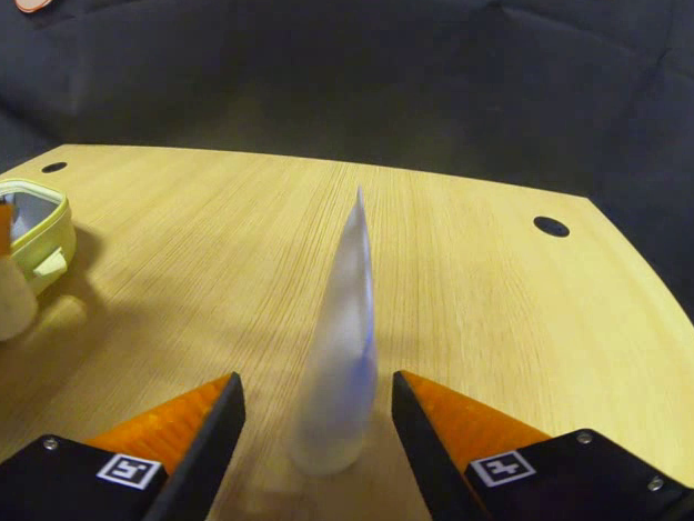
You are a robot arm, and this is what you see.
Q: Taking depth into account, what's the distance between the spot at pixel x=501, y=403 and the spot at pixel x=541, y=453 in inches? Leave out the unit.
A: 6.3
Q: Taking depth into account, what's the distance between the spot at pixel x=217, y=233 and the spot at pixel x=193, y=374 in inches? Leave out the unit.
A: 7.7
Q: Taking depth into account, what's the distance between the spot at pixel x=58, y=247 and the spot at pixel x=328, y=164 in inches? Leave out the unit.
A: 15.9
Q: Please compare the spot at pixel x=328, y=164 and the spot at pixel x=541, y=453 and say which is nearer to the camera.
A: spot at pixel x=541, y=453
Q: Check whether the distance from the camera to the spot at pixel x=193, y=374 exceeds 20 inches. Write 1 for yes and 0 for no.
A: 0
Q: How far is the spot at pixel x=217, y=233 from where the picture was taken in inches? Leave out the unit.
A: 14.3
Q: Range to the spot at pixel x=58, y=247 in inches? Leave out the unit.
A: 9.5
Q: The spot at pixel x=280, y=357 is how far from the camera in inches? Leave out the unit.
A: 9.6
